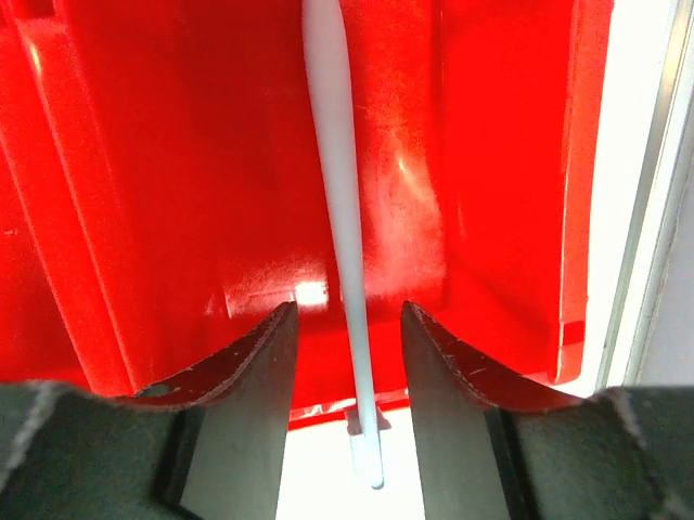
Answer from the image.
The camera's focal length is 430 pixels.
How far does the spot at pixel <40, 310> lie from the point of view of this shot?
Roughly 16.9 centimetres
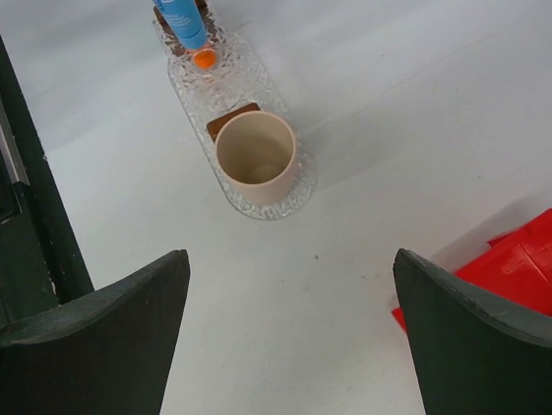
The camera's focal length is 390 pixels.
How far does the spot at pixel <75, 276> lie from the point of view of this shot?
Roughly 46.7 centimetres
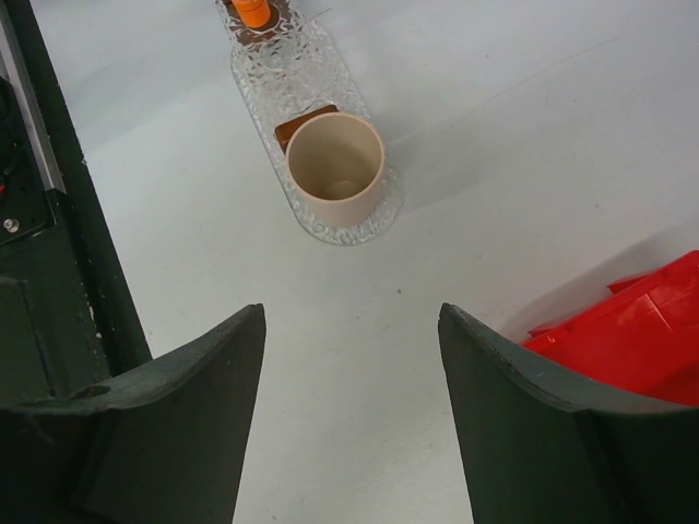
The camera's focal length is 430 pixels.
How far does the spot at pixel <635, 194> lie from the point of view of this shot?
Roughly 42.7 centimetres
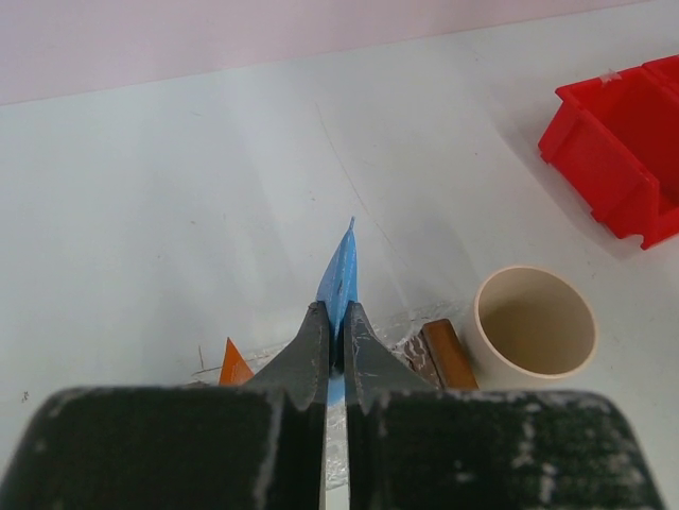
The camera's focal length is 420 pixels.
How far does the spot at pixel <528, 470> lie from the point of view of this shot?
Roughly 3.1 centimetres
